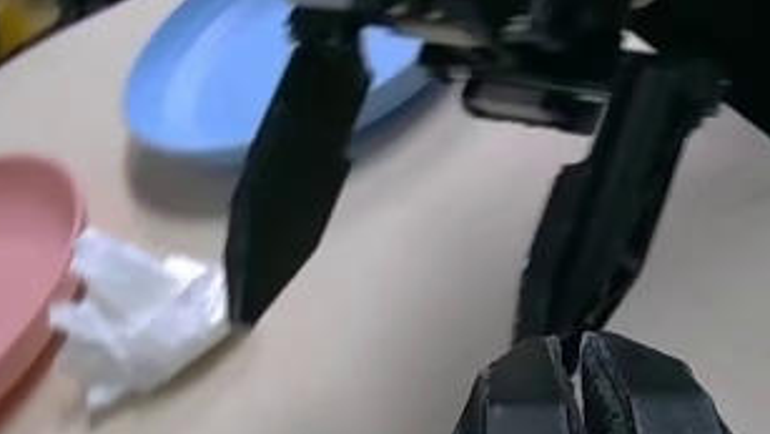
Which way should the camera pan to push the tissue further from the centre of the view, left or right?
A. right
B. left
A
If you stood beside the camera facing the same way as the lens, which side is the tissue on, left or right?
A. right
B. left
B
